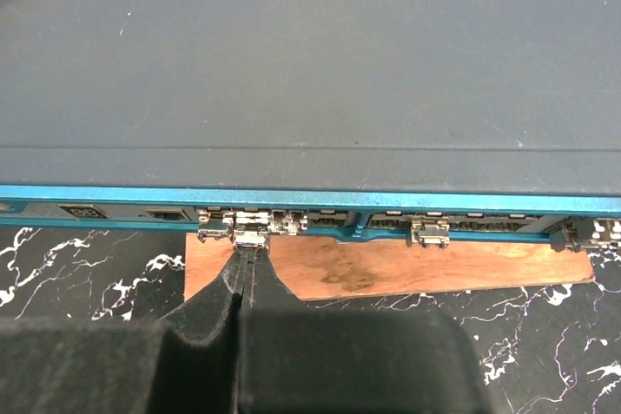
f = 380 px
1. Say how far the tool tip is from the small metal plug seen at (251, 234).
0.012 m away.
